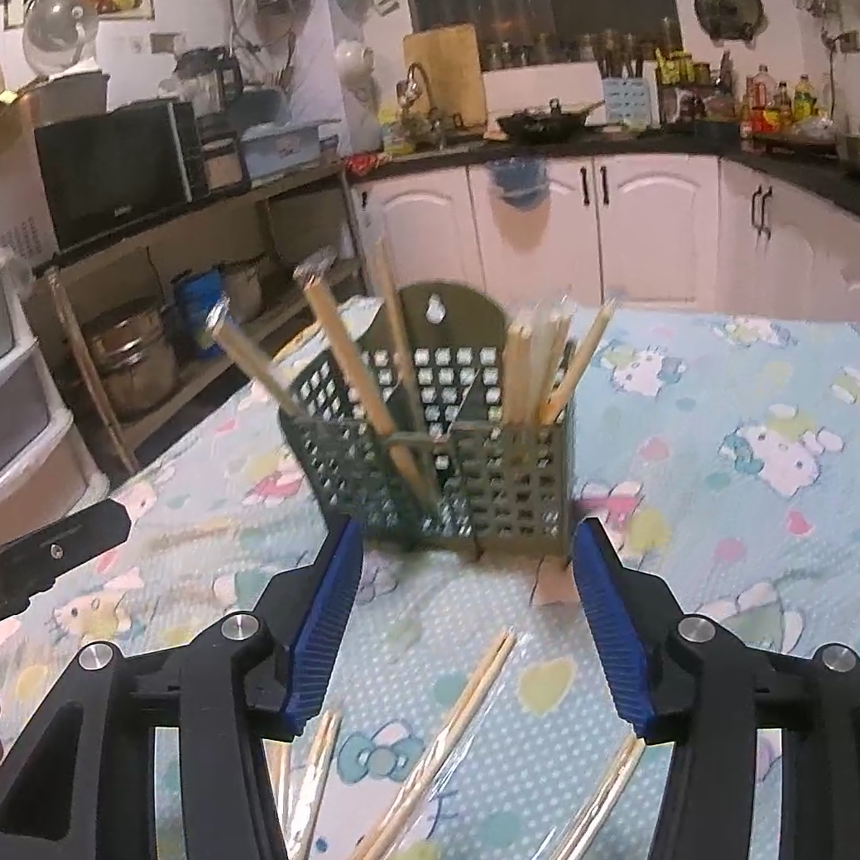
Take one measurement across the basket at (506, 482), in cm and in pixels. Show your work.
Actual size ≈ 17.3 cm
Edges: (426, 547), (428, 284)
Size in the image = √((428 − 426)² + (547 − 284)²) = 263 px
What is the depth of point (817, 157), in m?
0.80
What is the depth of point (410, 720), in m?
0.23
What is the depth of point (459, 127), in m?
1.92
